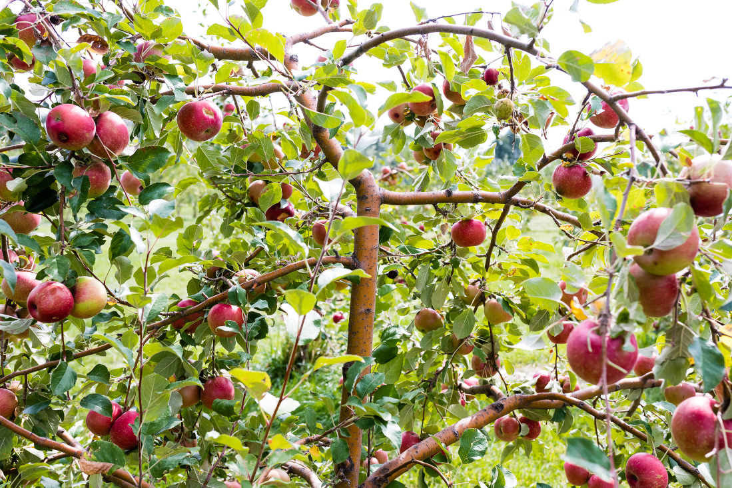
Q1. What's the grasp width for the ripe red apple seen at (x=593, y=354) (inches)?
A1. I'd say 3.0 inches.

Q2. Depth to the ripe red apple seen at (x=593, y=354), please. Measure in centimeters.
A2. That's 63.4 centimeters.

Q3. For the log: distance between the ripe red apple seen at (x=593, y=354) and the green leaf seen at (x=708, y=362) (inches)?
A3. ~4.2 inches

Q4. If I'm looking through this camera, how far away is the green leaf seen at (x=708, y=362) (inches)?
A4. Its depth is about 23.3 inches.

